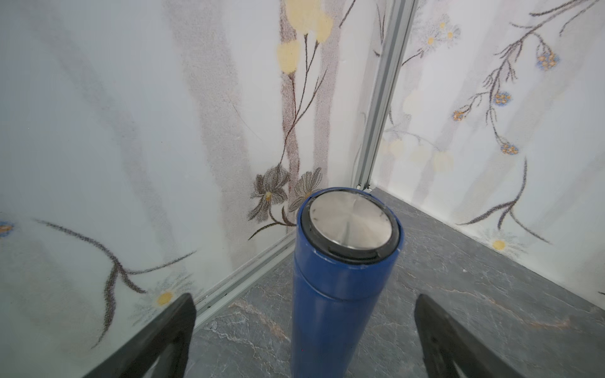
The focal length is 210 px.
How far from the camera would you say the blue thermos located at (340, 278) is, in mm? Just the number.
110
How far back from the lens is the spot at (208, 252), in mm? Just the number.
320
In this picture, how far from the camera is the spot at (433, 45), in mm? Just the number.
381
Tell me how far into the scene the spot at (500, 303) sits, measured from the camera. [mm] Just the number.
317
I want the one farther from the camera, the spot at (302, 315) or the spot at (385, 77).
spot at (385, 77)
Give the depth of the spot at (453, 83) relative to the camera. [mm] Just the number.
383
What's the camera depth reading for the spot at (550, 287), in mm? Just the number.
345
